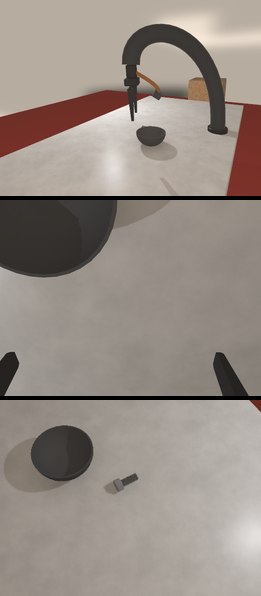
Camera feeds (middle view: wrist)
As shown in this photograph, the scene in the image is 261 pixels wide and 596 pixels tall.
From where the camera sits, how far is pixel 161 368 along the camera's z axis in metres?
0.322

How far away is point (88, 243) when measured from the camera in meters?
0.198

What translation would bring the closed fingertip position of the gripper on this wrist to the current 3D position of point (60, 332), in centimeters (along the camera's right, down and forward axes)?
(-8.2, 1.6, 18.4)

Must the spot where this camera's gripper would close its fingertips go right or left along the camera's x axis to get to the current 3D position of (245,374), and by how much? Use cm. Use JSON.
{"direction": "right", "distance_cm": 16.9}

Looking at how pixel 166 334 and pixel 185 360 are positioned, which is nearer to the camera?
pixel 166 334

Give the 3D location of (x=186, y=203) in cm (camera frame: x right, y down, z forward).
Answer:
(5.0, -8.5, 20.7)

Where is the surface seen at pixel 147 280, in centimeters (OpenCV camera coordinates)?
(1.8, -1.9, 24.9)

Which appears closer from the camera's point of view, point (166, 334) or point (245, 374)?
point (166, 334)

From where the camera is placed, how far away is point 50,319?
281 millimetres

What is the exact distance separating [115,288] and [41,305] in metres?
0.091

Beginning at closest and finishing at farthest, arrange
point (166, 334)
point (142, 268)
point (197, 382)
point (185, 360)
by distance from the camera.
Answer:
1. point (142, 268)
2. point (166, 334)
3. point (185, 360)
4. point (197, 382)

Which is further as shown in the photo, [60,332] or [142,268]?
[60,332]

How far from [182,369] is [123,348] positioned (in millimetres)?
91

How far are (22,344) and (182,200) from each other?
26.0 centimetres

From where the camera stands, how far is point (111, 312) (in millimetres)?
273

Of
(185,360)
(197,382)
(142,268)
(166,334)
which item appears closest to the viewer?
(142,268)

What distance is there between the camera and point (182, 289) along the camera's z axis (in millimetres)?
254

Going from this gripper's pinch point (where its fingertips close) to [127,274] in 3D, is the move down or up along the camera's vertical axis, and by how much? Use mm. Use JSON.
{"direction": "up", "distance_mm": 53}

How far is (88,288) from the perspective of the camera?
0.840ft

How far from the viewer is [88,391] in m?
0.352

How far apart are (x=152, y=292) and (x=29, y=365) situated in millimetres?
207

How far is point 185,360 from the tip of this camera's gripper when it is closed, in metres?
0.228

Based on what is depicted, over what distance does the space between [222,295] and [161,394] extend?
7.34 inches

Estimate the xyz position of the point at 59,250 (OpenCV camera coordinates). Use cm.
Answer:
(-6.5, -4.3, 20.9)

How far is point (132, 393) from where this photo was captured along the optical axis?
1.157 feet

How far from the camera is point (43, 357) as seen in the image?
0.316 m

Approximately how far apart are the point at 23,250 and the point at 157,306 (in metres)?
0.150
